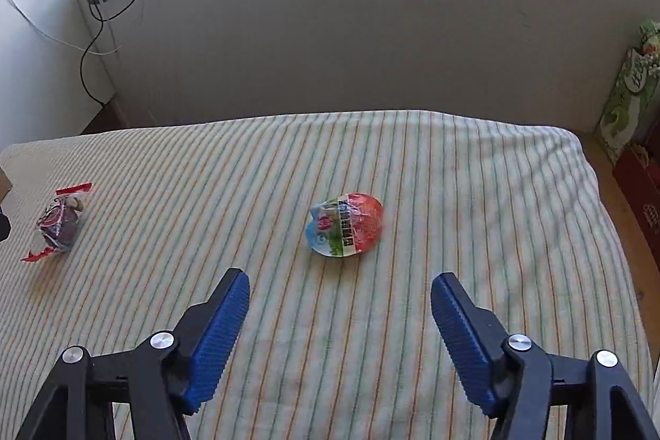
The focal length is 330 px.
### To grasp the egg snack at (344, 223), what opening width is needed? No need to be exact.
Looks like 4 cm.

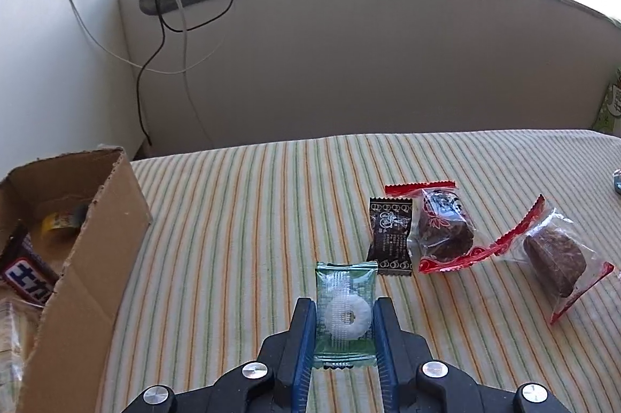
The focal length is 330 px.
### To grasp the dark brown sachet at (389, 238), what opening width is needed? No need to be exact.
Looks like 2 cm.

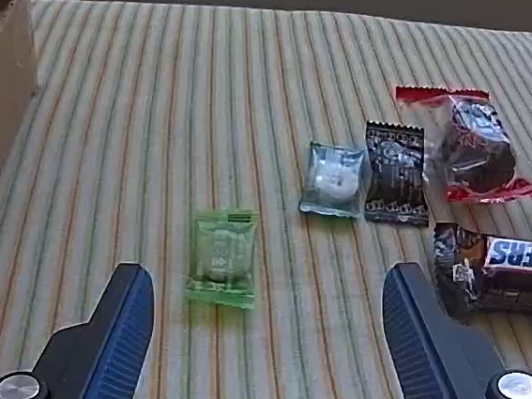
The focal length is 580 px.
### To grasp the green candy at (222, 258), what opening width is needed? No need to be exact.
Looks like 2 cm.

